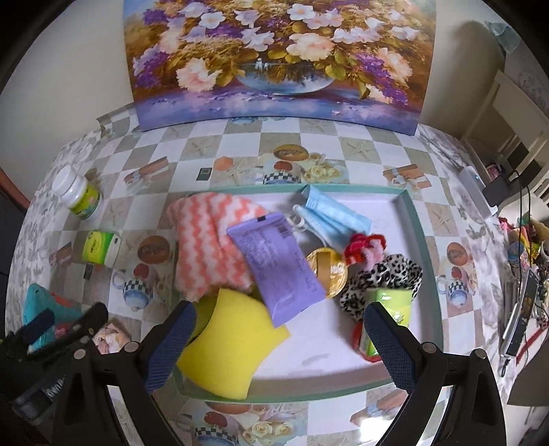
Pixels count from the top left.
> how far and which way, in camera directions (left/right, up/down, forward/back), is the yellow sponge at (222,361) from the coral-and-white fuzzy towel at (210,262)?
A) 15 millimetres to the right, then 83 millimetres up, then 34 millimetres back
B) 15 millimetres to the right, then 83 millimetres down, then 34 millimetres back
B
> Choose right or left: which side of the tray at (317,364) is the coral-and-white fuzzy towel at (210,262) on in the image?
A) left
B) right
A
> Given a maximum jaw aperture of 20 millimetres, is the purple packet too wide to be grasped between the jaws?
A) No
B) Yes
B
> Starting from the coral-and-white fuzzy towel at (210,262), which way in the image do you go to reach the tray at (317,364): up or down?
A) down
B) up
A
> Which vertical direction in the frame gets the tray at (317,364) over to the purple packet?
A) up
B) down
A
